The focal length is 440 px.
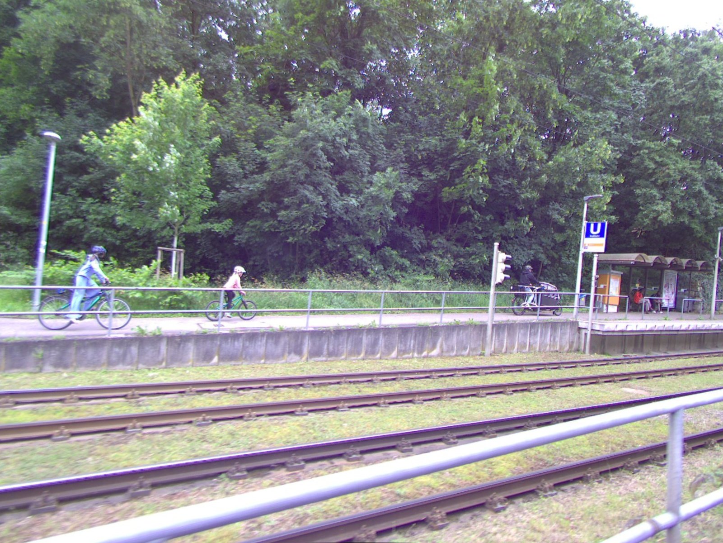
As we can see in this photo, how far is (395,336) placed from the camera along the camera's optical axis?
1144cm

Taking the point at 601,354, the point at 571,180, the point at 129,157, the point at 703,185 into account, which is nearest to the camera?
the point at 129,157

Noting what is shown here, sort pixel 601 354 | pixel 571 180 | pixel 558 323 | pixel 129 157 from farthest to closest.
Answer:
1. pixel 571 180
2. pixel 558 323
3. pixel 601 354
4. pixel 129 157

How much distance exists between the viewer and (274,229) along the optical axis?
16.5 m

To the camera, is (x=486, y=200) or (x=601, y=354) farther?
(x=486, y=200)

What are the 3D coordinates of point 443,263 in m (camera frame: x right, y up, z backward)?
(3.38, 0.32, -18.29)

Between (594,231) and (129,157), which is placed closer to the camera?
(129,157)

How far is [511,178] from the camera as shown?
59.4 feet

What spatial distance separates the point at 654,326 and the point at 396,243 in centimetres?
1040

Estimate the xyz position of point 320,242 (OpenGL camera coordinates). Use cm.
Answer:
(-155, 107, -1699)

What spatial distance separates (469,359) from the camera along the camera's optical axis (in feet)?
37.6

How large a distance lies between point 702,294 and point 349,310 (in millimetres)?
23077

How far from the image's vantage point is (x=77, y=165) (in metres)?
20.6

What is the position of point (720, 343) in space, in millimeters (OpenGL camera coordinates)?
(16097, -3087, -19810)

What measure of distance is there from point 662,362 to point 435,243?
9.37 metres

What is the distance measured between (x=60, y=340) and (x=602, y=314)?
56.9ft

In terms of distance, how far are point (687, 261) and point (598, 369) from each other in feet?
54.5

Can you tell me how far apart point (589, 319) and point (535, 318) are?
2069mm

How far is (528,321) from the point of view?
45.9ft

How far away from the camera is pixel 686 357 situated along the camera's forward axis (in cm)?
1447

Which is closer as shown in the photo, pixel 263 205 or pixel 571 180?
pixel 263 205

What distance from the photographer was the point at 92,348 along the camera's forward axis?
319 inches

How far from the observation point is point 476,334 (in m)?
12.9
